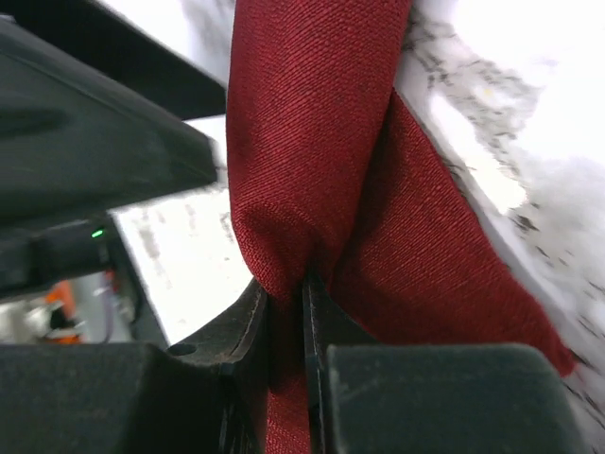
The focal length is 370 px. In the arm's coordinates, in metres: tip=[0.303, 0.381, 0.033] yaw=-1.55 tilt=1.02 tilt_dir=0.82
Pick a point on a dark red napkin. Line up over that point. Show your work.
Dark red napkin: at (343, 189)
Where the gripper would land: (319, 268)
Error right in the picture ≈ 0.031 m
Error up in the picture ≈ 0.038 m
Picture right, in the arm's axes = (cos(yaw), sin(yaw)) = (cos(-1.55), sin(-1.55)) = (0.021, -1.000)
Picture up, in the arm's axes = (-sin(yaw), cos(yaw)) = (1.000, 0.021)
Move = error right × picture right + error up × picture up = 0.031 × (0.021, -1.000) + 0.038 × (1.000, 0.021) = (0.039, -0.030) m
New position = tip + move = (0.303, 0.381) + (0.039, -0.030) = (0.342, 0.351) m
Length of the move = √(0.039² + (-0.030)²) = 0.049 m
Lined up before moving (within 0.02 m)? 0.049 ≥ 0.02, so no
